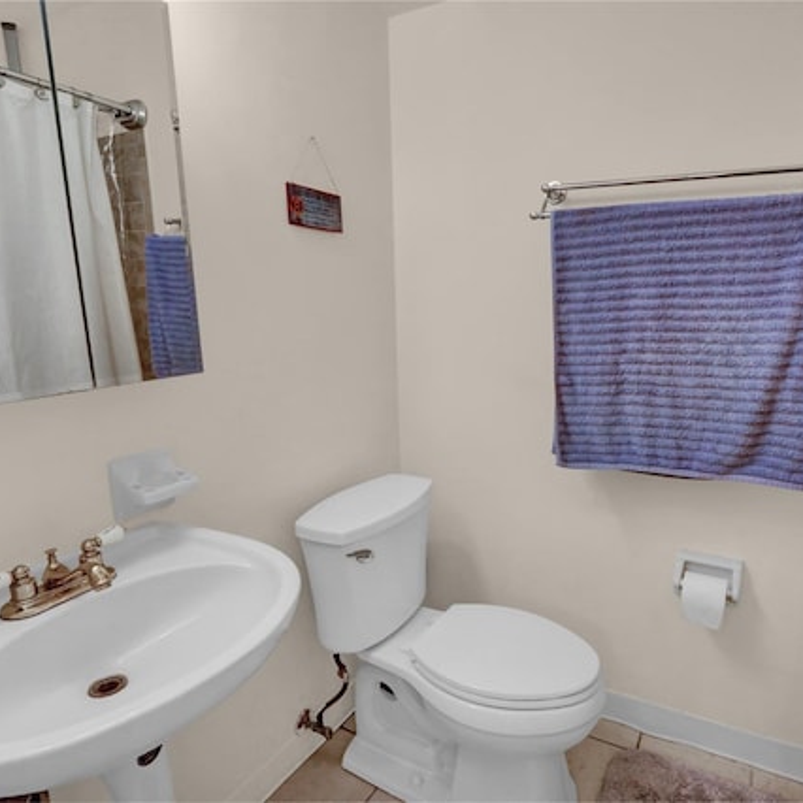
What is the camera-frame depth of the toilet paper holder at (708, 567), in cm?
145.1
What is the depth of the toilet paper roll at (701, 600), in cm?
139.2
